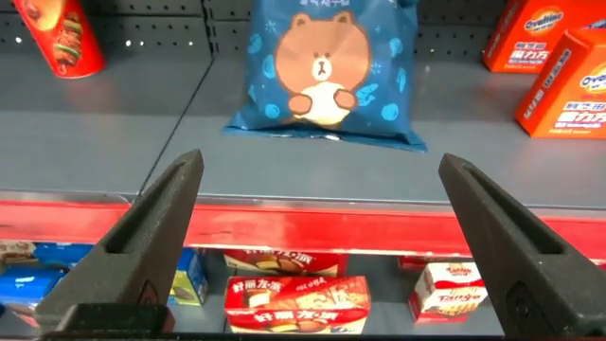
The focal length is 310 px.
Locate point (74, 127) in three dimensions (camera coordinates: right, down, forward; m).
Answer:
(-0.242, -0.046, 0.327)

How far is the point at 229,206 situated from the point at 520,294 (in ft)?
0.692

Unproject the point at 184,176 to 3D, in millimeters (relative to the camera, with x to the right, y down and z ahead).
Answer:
(-39, 2, 102)

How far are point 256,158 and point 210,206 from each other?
0.061 m

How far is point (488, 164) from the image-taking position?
28.1 cm

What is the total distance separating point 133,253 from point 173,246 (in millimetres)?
19

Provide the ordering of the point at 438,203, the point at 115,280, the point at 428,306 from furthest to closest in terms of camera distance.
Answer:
1. the point at 428,306
2. the point at 438,203
3. the point at 115,280

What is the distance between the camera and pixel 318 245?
259 mm

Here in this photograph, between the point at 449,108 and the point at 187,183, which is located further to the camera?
the point at 449,108

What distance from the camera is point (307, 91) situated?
0.278m

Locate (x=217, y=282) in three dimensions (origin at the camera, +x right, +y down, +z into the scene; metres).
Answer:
(-0.164, 0.217, 0.599)

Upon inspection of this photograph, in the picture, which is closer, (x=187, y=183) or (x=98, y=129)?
(x=187, y=183)

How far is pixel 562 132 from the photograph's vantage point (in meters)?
0.303

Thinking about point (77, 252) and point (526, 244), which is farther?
point (77, 252)

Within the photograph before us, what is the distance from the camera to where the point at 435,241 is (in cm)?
25.2

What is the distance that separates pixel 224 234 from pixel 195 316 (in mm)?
388

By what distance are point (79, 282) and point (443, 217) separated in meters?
0.241

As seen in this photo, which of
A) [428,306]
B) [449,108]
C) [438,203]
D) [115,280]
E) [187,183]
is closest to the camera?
[115,280]

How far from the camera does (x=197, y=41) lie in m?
0.447

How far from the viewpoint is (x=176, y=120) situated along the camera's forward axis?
33.1cm

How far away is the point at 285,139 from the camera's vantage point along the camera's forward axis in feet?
0.997

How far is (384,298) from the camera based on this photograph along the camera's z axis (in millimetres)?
577

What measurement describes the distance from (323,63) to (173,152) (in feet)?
0.530
